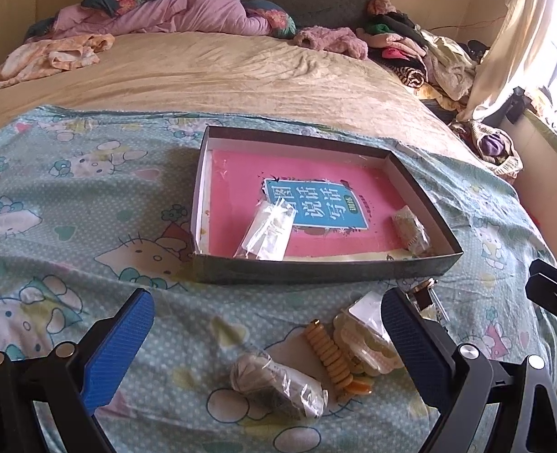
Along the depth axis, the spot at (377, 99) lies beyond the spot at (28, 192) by 0.571 meters.
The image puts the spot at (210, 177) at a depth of 0.341 meters.
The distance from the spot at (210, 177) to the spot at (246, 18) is 1.290 meters.
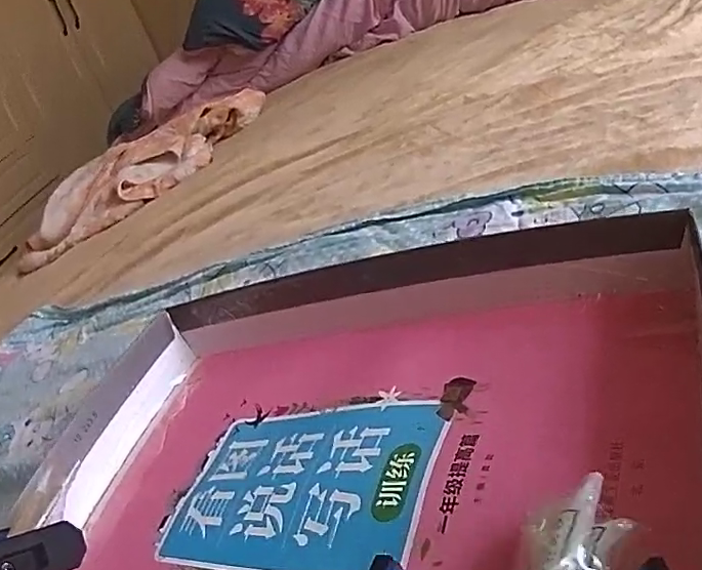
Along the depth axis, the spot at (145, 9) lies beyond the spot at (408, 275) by 2.426 meters.
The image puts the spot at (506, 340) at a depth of 0.262 meters.
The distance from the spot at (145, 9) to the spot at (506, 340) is 3.030 meters.
